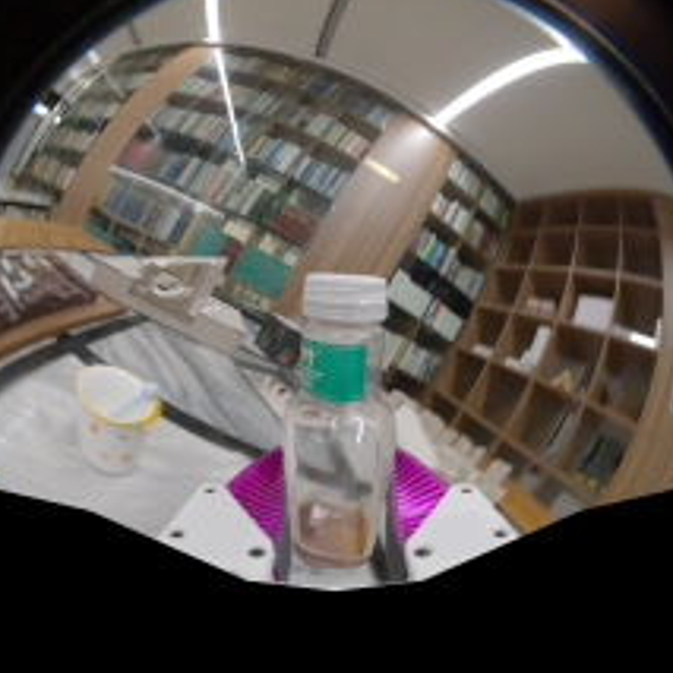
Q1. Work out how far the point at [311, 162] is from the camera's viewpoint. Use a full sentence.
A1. Relative to the camera, the point at [311, 162] sits at a depth of 202 centimeters.

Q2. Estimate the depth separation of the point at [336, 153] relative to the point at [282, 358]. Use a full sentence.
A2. Along the optical axis, the point at [336, 153] is offset behind the point at [282, 358] by 143 centimeters.

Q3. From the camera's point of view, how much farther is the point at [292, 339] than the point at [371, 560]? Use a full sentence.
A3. The depth gap between the point at [371, 560] and the farther point at [292, 339] is 39 centimeters.

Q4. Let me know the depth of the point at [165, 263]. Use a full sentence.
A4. In this image, the depth of the point at [165, 263] is roughly 67 centimeters.

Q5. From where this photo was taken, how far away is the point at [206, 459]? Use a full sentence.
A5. Looking through the camera, the point at [206, 459] is about 34 centimeters away.

